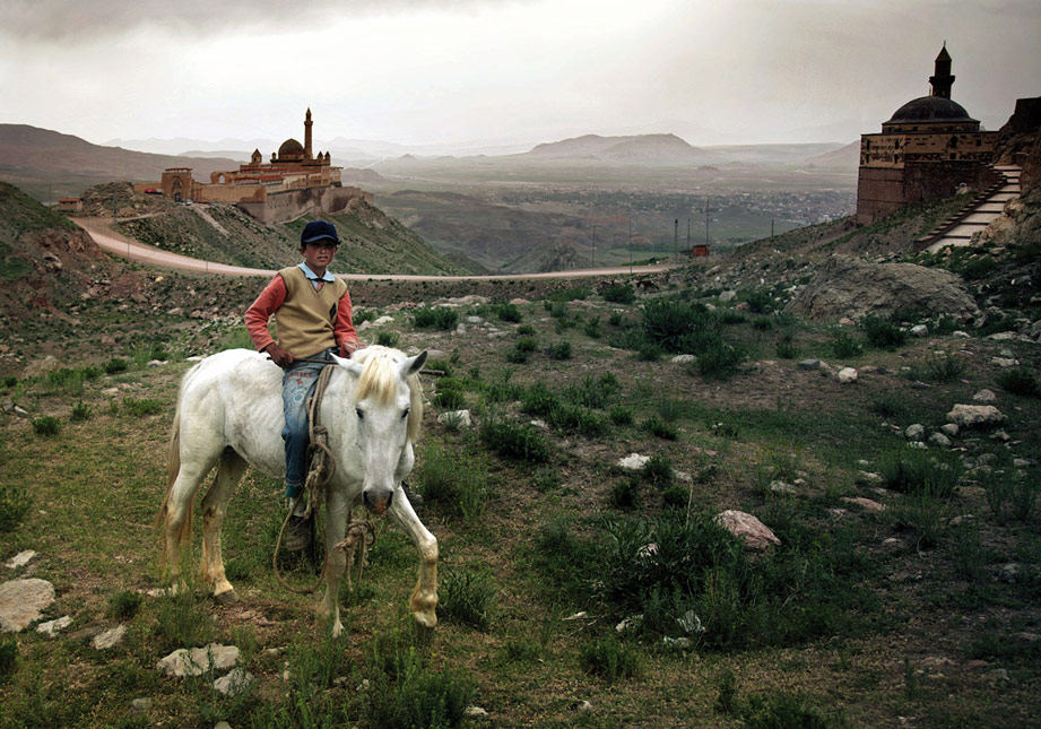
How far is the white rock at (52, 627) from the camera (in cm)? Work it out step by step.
Endpoints: (36, 631), (72, 619)
Physical span ≈ 24.1 cm
Apparent span = sqrt((72 - 36)^2 + (631 - 619)^2) = 38 px
Focal length ≈ 720 px
Depth = focal length * physical span / apparent span = 720 * 24.1 / 38 = 456.6 cm
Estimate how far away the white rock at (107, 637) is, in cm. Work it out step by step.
Endpoints: (92, 645), (127, 627)
Physical span ≈ 23.8 cm
Apparent span = sqrt((127 - 92)^2 + (645 - 627)^2) = 39 px
Depth = focal length * physical span / apparent span = 720 * 23.8 / 39 = 439.4 cm
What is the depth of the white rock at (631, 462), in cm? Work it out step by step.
Endpoints: (619, 460), (648, 463)
Physical span ≈ 32.9 cm
Apparent span = sqrt((648 - 619)^2 + (463 - 460)^2) = 29 px
Depth = focal length * physical span / apparent span = 720 * 32.9 / 29 = 816.8 cm
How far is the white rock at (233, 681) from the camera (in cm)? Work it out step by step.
Endpoints: (219, 692), (251, 673)
Physical span ≈ 20.4 cm
Apparent span = sqrt((251 - 219)^2 + (692 - 673)^2) = 37 px
Depth = focal length * physical span / apparent span = 720 * 20.4 / 37 = 397.0 cm
